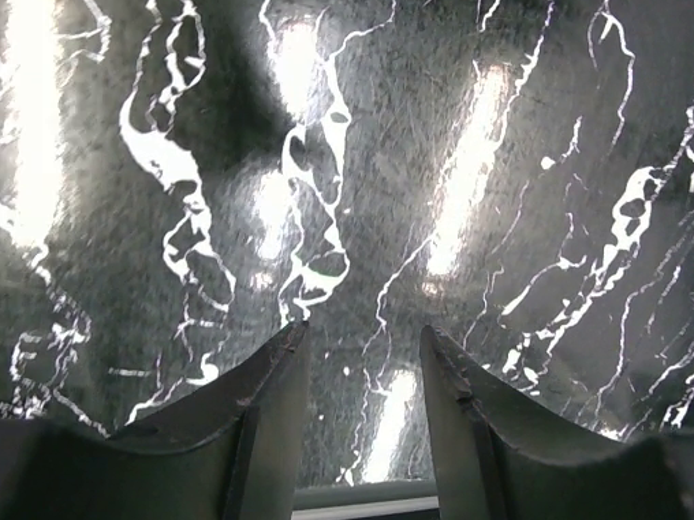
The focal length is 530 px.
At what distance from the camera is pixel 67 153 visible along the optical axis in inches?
7.07

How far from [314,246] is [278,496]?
13.1 cm

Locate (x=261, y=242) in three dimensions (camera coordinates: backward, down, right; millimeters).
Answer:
(-213, -7, -34)

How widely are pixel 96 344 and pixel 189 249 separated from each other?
5.5 centimetres

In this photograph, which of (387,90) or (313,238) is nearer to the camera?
(387,90)

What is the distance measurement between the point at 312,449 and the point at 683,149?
237 mm

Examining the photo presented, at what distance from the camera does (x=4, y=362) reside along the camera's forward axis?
20.9 centimetres

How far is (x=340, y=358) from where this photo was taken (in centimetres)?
25.2

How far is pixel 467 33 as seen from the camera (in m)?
0.195

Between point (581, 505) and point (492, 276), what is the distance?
0.213 meters

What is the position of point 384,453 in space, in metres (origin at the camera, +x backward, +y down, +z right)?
(-0.293, 0.108, 0.021)

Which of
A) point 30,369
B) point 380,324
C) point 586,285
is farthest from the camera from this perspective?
point 586,285

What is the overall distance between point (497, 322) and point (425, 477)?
0.364ft

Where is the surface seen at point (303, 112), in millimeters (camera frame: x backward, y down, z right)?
(-193, -53, -15)

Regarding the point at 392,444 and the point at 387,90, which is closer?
the point at 387,90

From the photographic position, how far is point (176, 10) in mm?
168

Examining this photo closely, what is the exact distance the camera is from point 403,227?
22.7cm

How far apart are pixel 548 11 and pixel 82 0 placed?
161 millimetres

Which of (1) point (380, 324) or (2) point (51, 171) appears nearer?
(2) point (51, 171)

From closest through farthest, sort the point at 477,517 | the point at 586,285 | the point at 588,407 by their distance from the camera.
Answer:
the point at 477,517
the point at 586,285
the point at 588,407

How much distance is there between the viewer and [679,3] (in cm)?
21.1

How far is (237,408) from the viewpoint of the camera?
8.5cm

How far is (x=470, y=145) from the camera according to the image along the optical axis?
0.217 m
